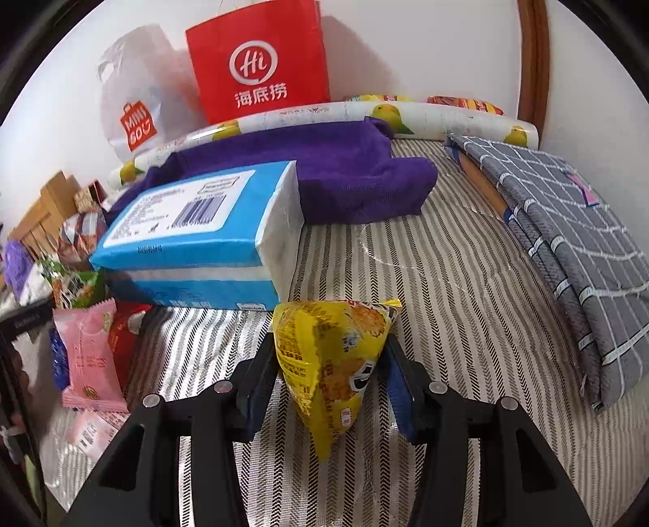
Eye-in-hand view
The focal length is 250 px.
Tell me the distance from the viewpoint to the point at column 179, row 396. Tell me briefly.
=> Around 0.110m.
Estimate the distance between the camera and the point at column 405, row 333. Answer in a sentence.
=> The depth is 0.129m.
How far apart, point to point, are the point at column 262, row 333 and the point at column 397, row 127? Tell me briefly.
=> Roughly 0.342m in a straight line.
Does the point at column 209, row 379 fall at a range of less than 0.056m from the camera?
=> no
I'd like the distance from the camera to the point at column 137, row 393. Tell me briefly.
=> 0.109m.
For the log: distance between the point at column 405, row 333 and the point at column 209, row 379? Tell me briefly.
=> Just about 0.111m.
